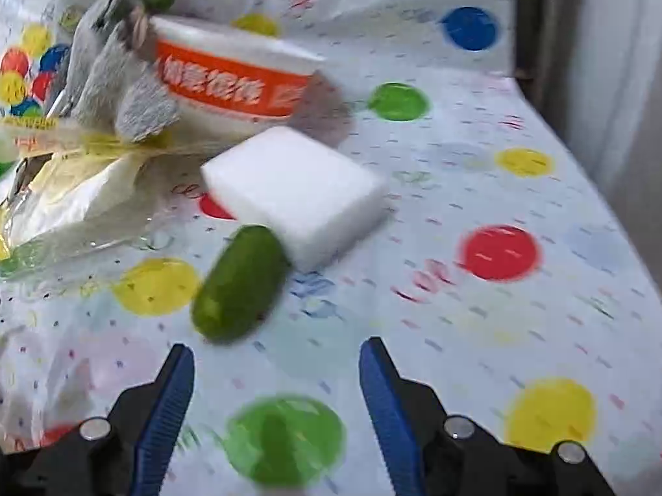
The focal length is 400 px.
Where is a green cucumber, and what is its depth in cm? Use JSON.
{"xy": [237, 294], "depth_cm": 19.1}
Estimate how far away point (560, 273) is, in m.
0.183
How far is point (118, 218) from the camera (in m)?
0.271
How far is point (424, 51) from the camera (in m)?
0.324
